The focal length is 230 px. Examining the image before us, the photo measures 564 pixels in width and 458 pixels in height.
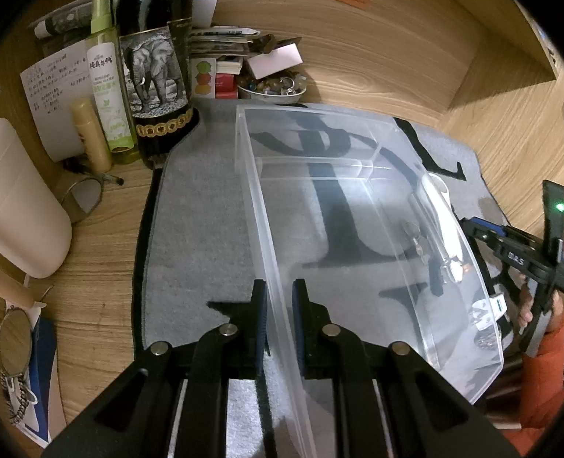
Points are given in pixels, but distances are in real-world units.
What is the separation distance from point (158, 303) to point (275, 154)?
17.0 cm

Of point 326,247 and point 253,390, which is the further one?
point 326,247

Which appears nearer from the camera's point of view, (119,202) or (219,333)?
(219,333)

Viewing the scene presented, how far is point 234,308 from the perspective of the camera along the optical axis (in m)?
0.16

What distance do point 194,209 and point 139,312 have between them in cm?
10.3

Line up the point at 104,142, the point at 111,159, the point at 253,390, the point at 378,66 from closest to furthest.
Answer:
1. the point at 253,390
2. the point at 104,142
3. the point at 111,159
4. the point at 378,66

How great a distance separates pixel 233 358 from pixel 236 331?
11mm

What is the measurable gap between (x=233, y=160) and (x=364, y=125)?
14.2cm

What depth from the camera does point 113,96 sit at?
0.502 ft

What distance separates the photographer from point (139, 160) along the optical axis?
0.23 metres

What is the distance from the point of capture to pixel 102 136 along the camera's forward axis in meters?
0.18

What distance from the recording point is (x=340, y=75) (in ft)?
1.13

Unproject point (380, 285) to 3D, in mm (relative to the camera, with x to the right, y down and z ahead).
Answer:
(89, 51, 188)

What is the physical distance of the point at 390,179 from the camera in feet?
0.73

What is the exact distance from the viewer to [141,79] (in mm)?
132

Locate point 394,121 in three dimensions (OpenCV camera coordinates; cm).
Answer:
(22.5, -21.5, 37.5)

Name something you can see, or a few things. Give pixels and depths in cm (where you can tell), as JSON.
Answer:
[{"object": "hand mirror", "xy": [14, 341]}, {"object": "grey mat", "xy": [191, 249], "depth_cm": 17.5}, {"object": "clear plastic bin", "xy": [354, 113]}, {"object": "green spray bottle", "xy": [108, 95]}, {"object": "white jug", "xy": [19, 201]}, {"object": "wine bottle", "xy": [155, 87], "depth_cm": 14.4}]

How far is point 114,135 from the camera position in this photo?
192 mm
